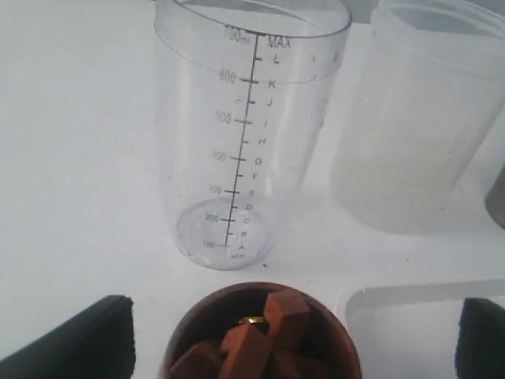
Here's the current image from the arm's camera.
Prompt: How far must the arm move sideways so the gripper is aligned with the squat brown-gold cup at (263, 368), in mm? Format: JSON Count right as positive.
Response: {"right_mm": -10}

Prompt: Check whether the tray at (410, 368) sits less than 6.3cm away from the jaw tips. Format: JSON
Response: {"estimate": false}

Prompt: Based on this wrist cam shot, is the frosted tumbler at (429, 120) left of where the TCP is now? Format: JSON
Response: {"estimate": false}

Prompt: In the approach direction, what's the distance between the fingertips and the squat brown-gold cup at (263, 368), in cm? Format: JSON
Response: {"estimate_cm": 1.9}

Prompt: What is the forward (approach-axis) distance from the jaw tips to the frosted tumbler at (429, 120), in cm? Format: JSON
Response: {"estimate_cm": 16.7}

